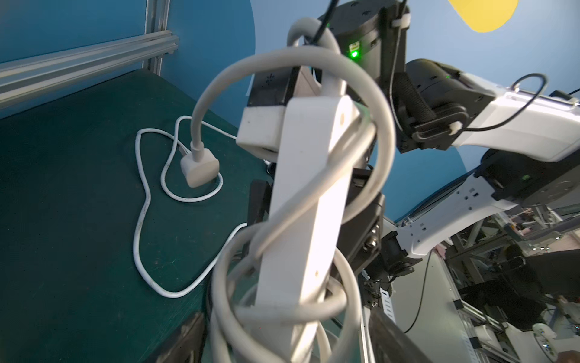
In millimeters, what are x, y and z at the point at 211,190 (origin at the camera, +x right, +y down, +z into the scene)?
(-155, -13, 422)

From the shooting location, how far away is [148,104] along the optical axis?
457 millimetres

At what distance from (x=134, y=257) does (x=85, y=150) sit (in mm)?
194

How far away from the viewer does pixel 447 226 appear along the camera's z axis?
0.40m

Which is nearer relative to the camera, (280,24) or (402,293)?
(280,24)

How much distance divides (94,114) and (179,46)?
285 millimetres

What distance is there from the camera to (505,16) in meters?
0.43

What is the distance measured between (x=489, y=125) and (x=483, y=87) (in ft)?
0.13

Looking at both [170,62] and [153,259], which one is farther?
[170,62]

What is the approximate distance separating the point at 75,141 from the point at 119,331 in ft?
0.95

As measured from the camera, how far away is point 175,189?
380 mm

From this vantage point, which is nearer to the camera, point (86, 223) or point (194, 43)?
point (86, 223)

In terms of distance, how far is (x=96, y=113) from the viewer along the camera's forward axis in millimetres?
377

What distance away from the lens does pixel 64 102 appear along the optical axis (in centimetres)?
35.5

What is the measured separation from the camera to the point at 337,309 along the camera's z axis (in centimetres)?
8.5

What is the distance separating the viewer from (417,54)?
489 mm

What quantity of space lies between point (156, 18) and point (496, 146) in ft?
2.23

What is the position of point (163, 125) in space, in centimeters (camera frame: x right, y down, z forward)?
(-27.1, -14.8, 44.8)

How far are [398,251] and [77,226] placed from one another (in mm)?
591

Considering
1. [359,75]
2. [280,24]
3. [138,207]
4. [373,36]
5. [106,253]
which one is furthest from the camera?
[280,24]

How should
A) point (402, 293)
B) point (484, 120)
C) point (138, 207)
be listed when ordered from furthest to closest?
point (402, 293)
point (138, 207)
point (484, 120)

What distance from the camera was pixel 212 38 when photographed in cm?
51.8

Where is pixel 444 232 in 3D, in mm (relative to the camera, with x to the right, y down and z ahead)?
(321, 66, 411)
